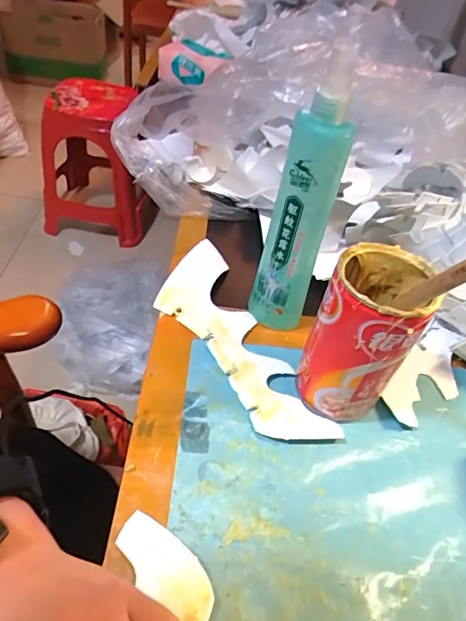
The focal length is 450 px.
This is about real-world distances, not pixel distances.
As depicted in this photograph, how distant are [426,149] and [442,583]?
326 millimetres

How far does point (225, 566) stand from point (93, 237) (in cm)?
144.6

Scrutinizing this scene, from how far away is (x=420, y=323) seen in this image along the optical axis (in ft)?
0.85

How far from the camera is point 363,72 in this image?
35.7 cm

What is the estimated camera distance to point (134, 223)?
147.0 cm

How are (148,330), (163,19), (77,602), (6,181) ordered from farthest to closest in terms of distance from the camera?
(6,181)
(163,19)
(148,330)
(77,602)

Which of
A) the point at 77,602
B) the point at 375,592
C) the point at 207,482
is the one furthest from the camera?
the point at 207,482

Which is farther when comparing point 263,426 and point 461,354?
point 461,354

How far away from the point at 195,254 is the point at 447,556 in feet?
1.02

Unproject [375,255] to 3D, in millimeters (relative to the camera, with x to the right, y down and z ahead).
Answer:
(93, -36, 294)

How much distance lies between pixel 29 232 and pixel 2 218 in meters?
0.18

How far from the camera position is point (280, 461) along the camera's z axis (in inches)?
12.30

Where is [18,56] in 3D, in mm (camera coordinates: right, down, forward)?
(-908, -1072, 1907)

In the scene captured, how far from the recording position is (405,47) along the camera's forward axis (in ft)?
1.64

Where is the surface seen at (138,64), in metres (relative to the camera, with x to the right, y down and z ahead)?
(-0.411, -1.066, 1.957)

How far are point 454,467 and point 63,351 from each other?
1.08m

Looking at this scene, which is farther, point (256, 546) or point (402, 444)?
point (402, 444)

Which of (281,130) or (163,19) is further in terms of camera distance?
(163,19)

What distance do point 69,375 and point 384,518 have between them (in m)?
1.06

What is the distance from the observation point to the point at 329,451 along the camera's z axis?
32.2 centimetres

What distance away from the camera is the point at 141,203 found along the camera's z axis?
4.845ft

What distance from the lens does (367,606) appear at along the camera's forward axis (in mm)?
252

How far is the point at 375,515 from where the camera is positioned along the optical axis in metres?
0.29
